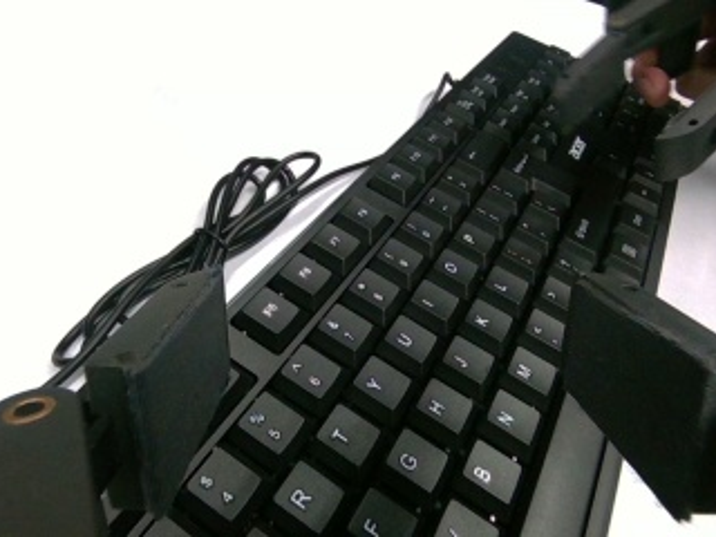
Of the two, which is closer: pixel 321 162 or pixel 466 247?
pixel 466 247

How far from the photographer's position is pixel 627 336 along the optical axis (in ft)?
0.259

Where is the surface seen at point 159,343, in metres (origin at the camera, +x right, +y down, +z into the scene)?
(-0.028, 0.011, 0.068)

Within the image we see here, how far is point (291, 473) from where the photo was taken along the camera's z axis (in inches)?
4.89

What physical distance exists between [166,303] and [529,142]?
214 mm

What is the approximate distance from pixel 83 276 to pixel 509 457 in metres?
0.157

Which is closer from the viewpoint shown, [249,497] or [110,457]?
[110,457]

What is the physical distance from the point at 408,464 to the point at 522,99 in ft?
0.711

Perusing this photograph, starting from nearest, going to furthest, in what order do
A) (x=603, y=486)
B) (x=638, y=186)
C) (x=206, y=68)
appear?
(x=603, y=486)
(x=638, y=186)
(x=206, y=68)

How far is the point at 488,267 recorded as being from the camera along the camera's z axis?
0.626 ft

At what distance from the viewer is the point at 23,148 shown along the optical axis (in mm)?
215

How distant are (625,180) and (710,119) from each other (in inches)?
2.95

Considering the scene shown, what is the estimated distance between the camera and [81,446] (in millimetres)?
53

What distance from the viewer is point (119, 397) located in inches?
2.45

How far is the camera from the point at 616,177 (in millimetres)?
241

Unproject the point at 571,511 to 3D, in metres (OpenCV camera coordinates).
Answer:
(0.059, 0.067, 0.133)

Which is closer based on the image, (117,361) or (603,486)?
(117,361)

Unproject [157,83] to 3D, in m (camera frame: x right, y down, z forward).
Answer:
(-0.109, -0.101, 0.263)

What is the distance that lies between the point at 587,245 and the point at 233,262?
5.72 inches

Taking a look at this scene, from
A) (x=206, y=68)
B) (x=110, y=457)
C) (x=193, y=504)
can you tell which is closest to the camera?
(x=110, y=457)

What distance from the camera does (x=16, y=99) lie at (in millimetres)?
237

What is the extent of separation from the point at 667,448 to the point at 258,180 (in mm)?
183

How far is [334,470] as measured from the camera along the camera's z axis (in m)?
0.130
